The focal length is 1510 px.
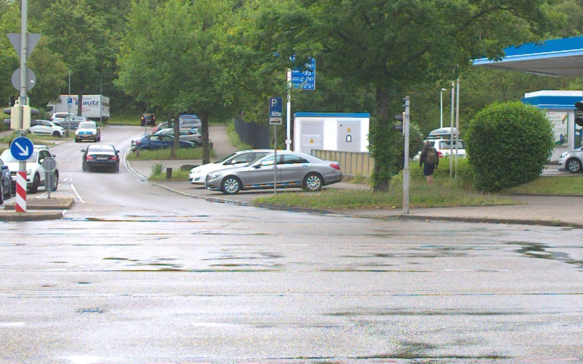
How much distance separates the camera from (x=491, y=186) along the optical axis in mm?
49298

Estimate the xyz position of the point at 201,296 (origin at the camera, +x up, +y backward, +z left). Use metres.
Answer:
(-1.25, -16.67, 0.99)

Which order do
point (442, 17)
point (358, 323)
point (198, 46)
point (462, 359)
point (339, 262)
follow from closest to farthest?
point (462, 359), point (358, 323), point (339, 262), point (442, 17), point (198, 46)

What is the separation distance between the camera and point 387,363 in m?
11.4

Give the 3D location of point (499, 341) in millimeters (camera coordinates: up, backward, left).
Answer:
(-1396, -13297, -1828)

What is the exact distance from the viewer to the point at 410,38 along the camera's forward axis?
43.3 meters

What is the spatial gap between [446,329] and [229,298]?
12.4 feet

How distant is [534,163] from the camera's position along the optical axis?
4836cm

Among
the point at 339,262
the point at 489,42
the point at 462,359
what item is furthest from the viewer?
the point at 489,42

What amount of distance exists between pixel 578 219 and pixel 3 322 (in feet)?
77.9

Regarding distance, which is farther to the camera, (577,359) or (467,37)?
(467,37)

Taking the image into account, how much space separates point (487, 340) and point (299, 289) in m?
4.76

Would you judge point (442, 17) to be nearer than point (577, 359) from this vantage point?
No

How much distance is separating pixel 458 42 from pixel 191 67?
26.5m

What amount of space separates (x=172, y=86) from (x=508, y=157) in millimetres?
23042

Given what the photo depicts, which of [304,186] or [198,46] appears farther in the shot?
[198,46]

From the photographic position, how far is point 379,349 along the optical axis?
1227 cm

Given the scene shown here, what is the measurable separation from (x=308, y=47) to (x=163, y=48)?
22870 mm

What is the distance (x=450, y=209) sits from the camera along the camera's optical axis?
41.4 meters

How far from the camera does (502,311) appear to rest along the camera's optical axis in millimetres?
15235

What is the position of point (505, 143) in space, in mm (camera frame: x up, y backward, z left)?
(1223, -48413, -6847)

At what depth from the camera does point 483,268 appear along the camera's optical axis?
21267mm

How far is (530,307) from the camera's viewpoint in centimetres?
1570
